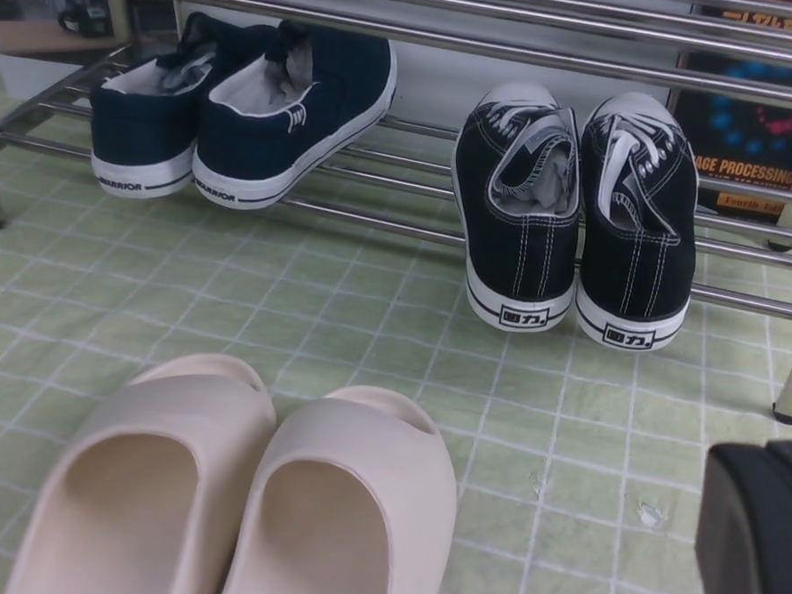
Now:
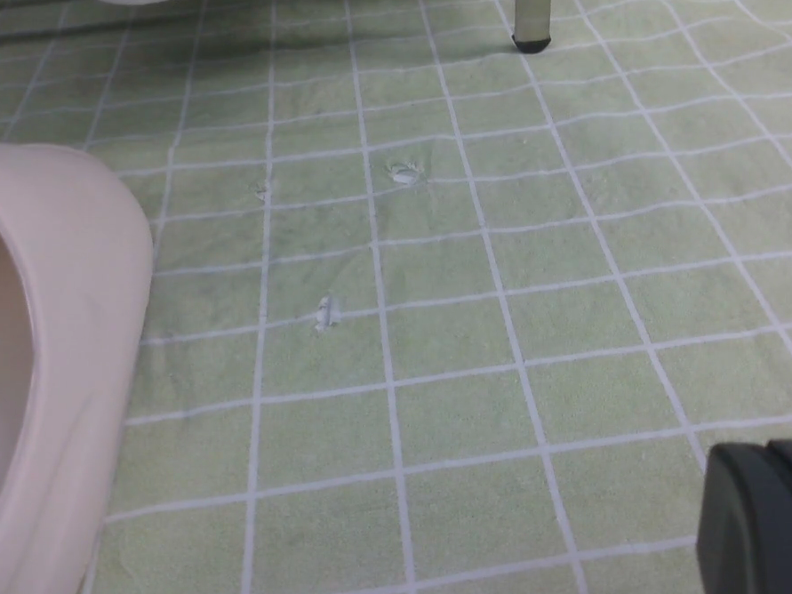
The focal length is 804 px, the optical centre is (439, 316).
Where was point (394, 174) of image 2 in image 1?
[642, 512]
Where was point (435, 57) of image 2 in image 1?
[702, 395]
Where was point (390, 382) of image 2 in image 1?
out of view
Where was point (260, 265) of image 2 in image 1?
[524, 561]
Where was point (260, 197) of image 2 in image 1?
[536, 491]
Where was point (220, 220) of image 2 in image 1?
[504, 502]
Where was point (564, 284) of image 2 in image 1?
out of view
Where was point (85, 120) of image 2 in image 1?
[425, 358]
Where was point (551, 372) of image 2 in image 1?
out of view
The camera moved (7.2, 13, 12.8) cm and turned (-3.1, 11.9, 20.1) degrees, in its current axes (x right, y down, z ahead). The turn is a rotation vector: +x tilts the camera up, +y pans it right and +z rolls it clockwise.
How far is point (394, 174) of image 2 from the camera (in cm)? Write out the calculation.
Match in image 1: (642, 512)
Lens distortion: small
Without the rotation = (642, 512) rotated by (3.1, -11.9, -20.1) degrees = (518, 412)
Parallax in y = 412 - 174 = 238 px
Pixels from centre = 412 - 316 = 96 px
Depth = (focal length · move down - pixels from centre · move ahead) / parallax = (804 · 13 - 96 · 12.8) / 238 = (10452 - 1228.8) / 238 = 9223.2 / 238 = 38.8 cm
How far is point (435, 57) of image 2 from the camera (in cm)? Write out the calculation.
Match in image 1: (702, 395)
Lens distortion: small
Without the rotation = (702, 395) rotated by (3.1, -11.9, -20.1) degrees = (533, 287)
Parallax in y = 287 - 57 = 230 px
Pixels from centre = 287 - 316 = -29 px
Depth = (focal length · move down - pixels from centre · move ahead) / parallax = (804 · 13 - (-29) · 12.8) / 230 = (10452 - (-371.2)) / 230 = 10823.2 / 230 = 47.1 cm
